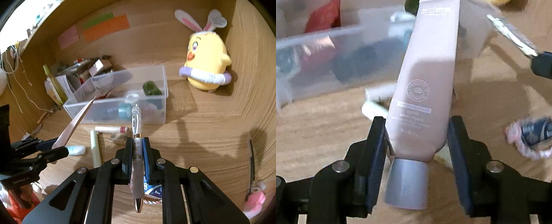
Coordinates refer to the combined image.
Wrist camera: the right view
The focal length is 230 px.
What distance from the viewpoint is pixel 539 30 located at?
386 millimetres

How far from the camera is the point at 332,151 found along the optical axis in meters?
0.190

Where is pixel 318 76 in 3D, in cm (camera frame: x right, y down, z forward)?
(-8.8, -3.0, 19.8)

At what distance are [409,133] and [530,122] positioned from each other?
175 mm

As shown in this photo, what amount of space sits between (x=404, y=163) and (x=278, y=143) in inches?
5.36

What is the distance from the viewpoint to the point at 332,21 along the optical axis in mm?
235

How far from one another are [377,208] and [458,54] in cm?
19.8

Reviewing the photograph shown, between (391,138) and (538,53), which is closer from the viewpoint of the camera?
(391,138)

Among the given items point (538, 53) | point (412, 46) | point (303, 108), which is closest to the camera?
point (412, 46)

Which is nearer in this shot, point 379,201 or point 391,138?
point 391,138

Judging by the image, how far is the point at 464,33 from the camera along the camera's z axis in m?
0.244

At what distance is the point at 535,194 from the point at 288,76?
19.6 centimetres

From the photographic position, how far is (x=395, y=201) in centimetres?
10.2

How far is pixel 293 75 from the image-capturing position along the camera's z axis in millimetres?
182

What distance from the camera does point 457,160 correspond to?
9.6cm

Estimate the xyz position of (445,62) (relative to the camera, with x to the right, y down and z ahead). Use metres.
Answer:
(0.019, -0.029, 0.135)

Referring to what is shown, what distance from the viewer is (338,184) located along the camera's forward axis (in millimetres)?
76
